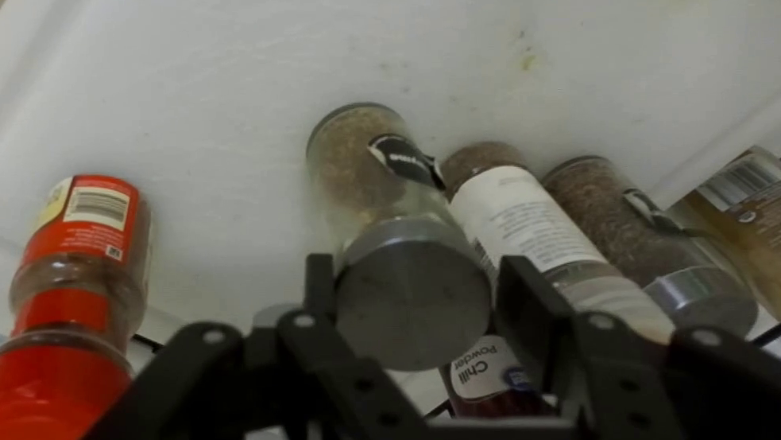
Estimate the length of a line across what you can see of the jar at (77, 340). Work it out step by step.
True size ≈ 3.6 cm
Opposite edges: (16, 317), (126, 359)
Size in the image = √((126 − 16)² + (359 − 317)²) = 118 px
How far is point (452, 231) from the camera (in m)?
0.16
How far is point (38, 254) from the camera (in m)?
0.19
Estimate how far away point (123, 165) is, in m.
0.23
